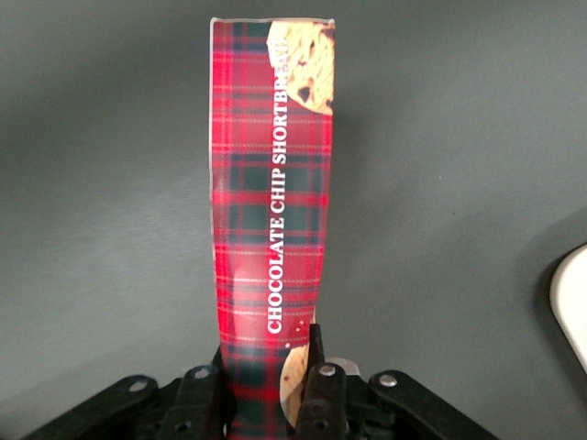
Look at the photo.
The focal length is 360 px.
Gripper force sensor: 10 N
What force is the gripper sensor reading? The gripper force sensor reads 10 N.
Which is at a greater distance from the camera, the box @ x=271, y=192 or the spot at pixel x=58, y=286? The spot at pixel x=58, y=286 is more distant.
What depth does the camera see the spot at pixel x=344, y=102 at? (in cm) A rough figure will do. 22cm or so.
Checking: how far is the spot at pixel x=114, y=67 from my camera right now? (in cm) A rough figure will do. Roughly 23cm.
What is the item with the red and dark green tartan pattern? A package of chocolate chip shortbread
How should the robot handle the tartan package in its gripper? Gently, without crushing it
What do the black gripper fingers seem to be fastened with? They seem to be fastened with metal screws.
